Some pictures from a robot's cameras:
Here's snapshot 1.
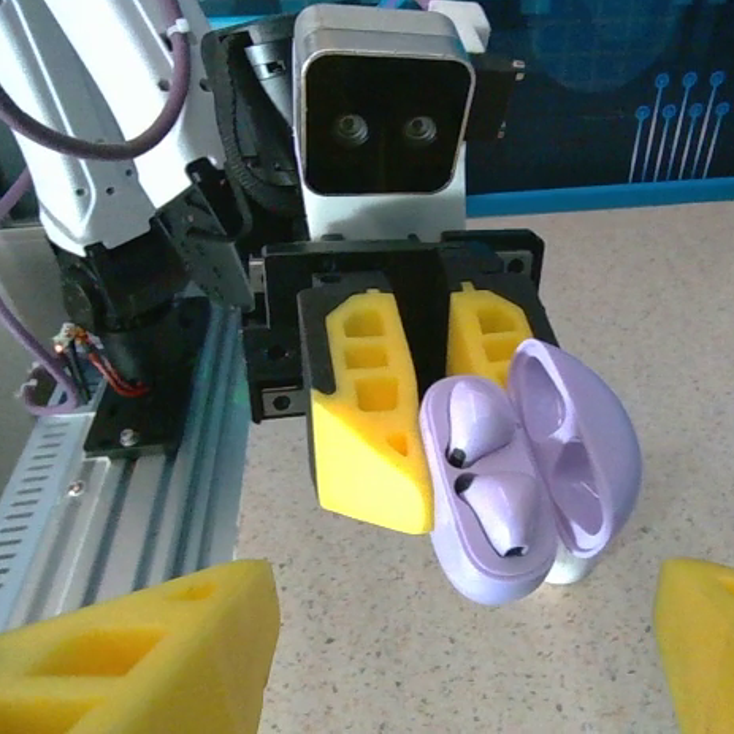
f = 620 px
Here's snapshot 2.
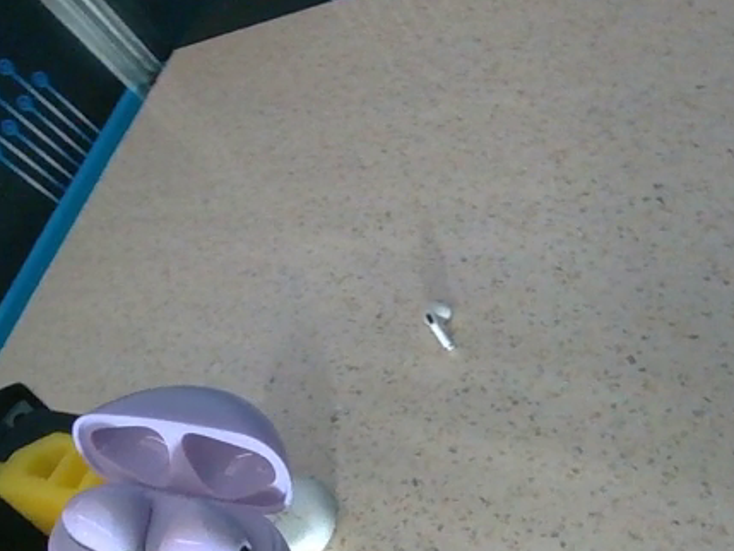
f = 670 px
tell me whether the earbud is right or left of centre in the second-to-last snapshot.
Right.
